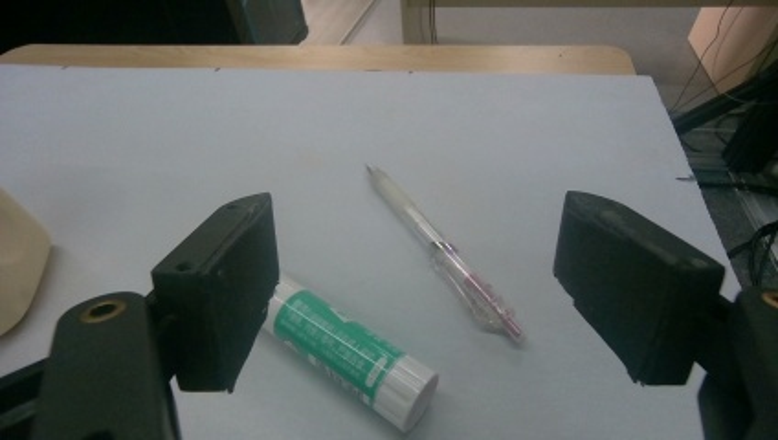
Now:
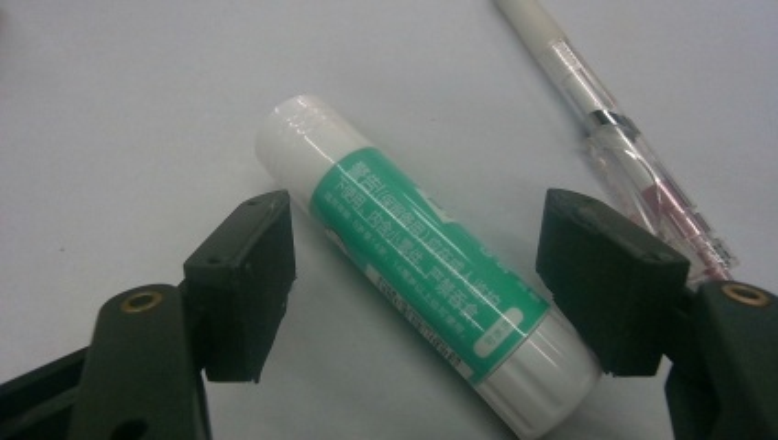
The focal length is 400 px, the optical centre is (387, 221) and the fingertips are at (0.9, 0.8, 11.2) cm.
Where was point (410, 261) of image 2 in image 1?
[328, 346]
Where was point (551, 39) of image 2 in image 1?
[405, 205]
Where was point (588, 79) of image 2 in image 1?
[426, 225]
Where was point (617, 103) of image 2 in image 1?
[444, 235]
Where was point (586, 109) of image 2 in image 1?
[428, 241]
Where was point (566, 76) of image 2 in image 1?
[415, 224]
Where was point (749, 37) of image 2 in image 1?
[519, 182]
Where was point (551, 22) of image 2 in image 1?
[404, 196]
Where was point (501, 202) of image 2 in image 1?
[388, 305]
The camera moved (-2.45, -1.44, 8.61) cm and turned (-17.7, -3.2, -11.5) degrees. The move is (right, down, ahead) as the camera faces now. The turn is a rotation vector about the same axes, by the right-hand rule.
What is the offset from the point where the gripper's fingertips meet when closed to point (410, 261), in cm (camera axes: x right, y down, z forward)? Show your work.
Match in image 1: (328, 346)
Lens distortion: small
Corrected for the turn = (328, 346) rotated by (17.7, 3.2, 11.5) degrees = (342, 208)
Shift in x = 342 - 410 = -68 px
Pixels from centre = 342 - 387 = -45 px
Depth = (focal length · move right - pixels from centre · move ahead) / shift = (400 · (-2.45) - (-45) · 8.61) / (-68) = (-980 - (-387.45)) / (-68) = -592.55 / (-68) = 8.7 cm
Right of the camera = (x - centre x) · depth / focal length = (410 - 387) · 8.7 / 400 = 0.5 cm
Down from the camera = (y - centre y) · depth / focal length = (261 - 221) · 8.7 / 400 = 0.9 cm
Offset = (right, down, depth) - fingertips = (0.5, 0.9, 8.7) - (0.9, 0.8, 11.2) = (-0.4, 0.1, -2.5) cm
Would the fingertips close on that exact spot? yes
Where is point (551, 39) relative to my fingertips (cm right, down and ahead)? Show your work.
Match in image 1: (405, 205)
Lens distortion: small
Corrected for the turn = (405, 205) rotated by (17.7, 3.2, 11.5) degrees = (445, 83)
Shift in x = 445 - 551 = -106 px
Pixels from centre = 445 - 387 = 58 px
Depth = (focal length · move right - pixels from centre · move ahead) / shift = (400 · (-2.45) - 58 · 8.61) / (-106) = (-980 - 499.38) / (-106) = -1479.38 / (-106) = 14.0 cm
Right of the camera = (x - centre x) · depth / focal length = (551 - 387) · 14.0 / 400 = 5.7 cm
Down from the camera = (y - centre y) · depth / focal length = (39 - 221) · 14.0 / 400 = -6.4 cm
Offset = (right, down, depth) - fingertips = (5.7, -6.4, 14.0) - (0.9, 0.8, 11.2) = (4.8, -7.2, 2.8) cm
Would the fingertips close on that exact spot? no
